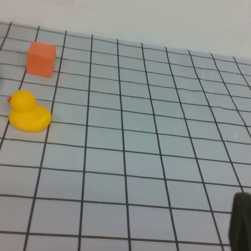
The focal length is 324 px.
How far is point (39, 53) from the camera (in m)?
0.42
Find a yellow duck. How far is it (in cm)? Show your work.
Pixel: (28, 112)
Opposite edges: (10, 98), (42, 130)
Apparent size = √((42 - 10)² + (130 - 98)²) = 45 px
Physical size ≈ 4.9 cm
Depth = focal length × physical size / apparent size = 324 × 4.9 / 45 = 35.3 cm
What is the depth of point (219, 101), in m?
0.50
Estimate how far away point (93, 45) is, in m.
0.54
